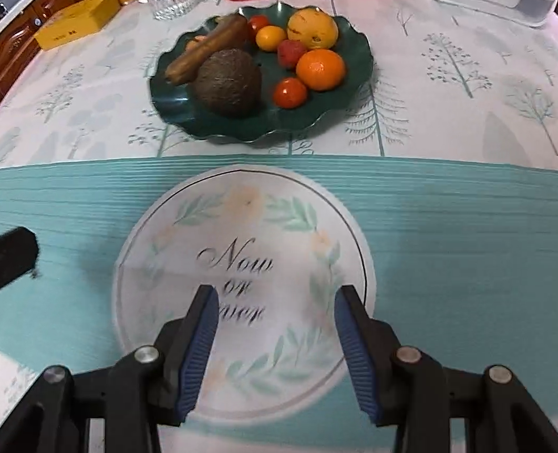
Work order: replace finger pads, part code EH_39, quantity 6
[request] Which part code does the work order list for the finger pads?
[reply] EH_39
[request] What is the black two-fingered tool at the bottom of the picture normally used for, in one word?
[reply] Gripping
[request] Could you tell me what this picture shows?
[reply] A black two-fingered gripper is held over a table with a teal band and a pale circle with writing on it, with a dish of produce farther back.
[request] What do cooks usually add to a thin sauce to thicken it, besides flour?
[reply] Cornstarch
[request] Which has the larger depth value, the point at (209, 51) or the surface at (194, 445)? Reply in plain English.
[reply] Comparing the point at (209, 51) with the surface at (194, 445), the object at greater depth is the point at (209, 51).
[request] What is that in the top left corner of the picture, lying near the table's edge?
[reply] It is a yellow box.
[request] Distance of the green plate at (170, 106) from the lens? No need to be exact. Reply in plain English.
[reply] The estimated depth of the green plate at (170, 106) from the camera is 12 in.
